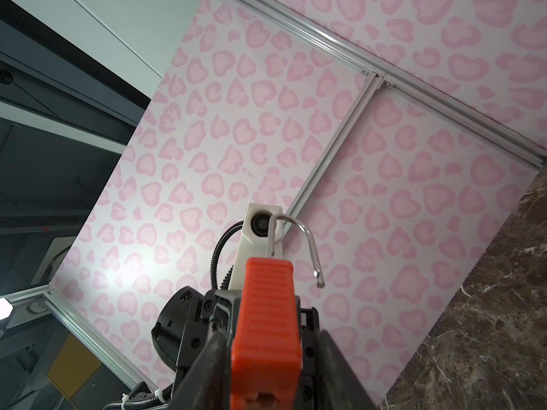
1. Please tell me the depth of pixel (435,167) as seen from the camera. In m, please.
0.604 m
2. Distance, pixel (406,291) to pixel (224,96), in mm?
696 mm
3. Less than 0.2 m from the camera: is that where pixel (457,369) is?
nope
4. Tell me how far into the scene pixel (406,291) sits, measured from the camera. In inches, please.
23.8 in
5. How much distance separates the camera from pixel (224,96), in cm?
70.1 cm
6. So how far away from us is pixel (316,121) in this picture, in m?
0.655 m
